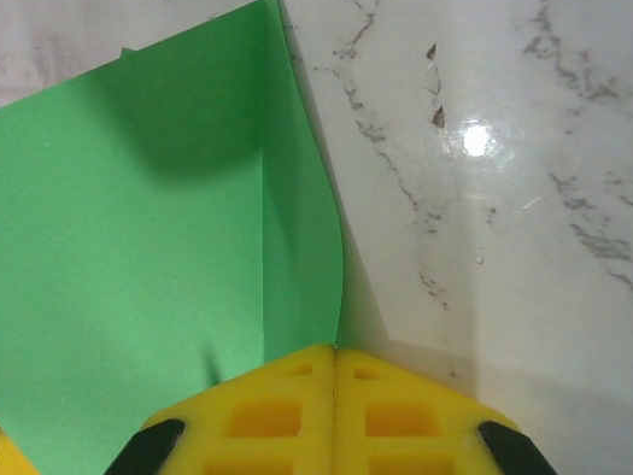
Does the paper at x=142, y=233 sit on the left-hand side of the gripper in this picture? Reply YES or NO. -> YES
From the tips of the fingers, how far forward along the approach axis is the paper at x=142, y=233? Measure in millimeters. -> 22
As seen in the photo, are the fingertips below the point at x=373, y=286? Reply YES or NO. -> YES
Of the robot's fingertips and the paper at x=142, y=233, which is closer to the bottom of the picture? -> the robot's fingertips
